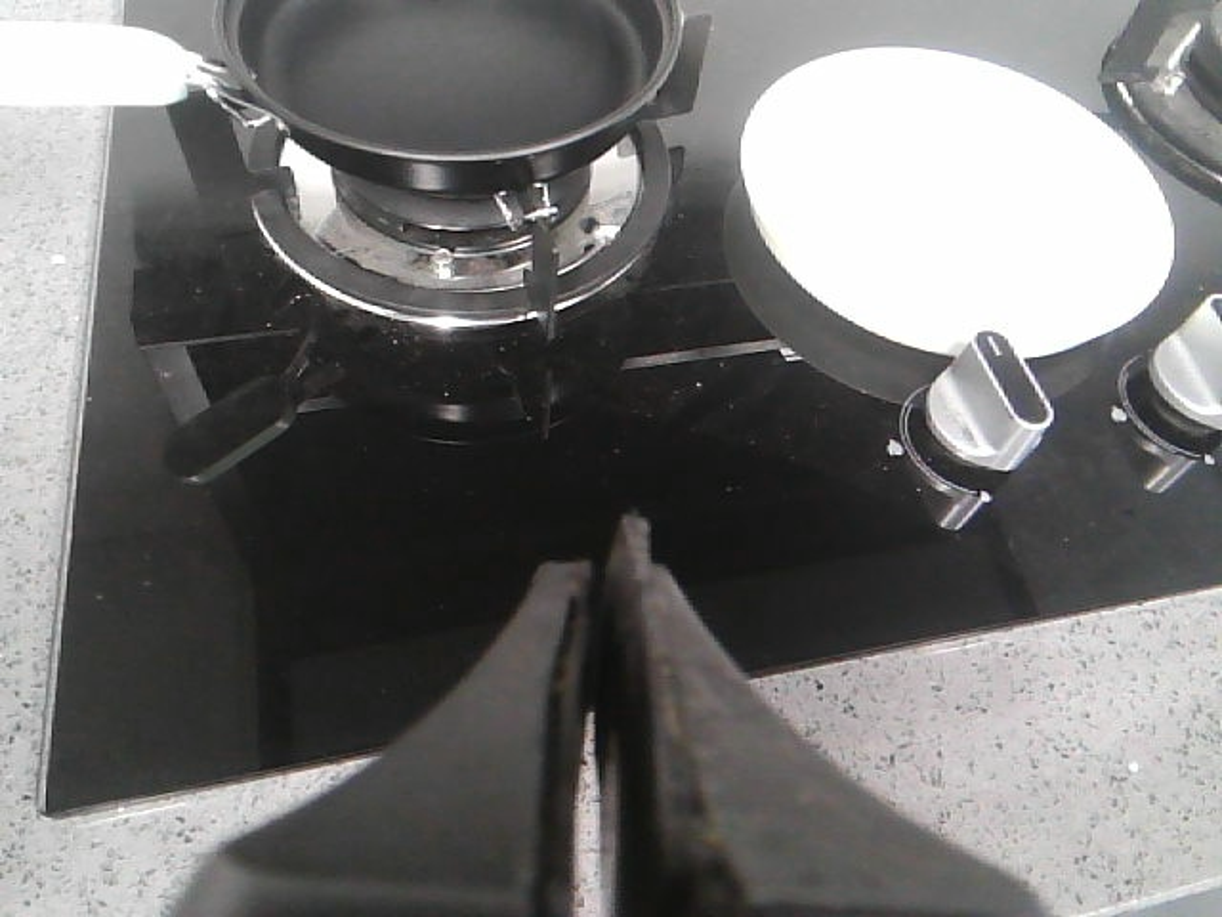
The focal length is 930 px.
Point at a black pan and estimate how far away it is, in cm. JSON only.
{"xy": [455, 96], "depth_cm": 33.8}
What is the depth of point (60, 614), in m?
0.292
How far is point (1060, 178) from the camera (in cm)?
44.6
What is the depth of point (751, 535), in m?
0.325
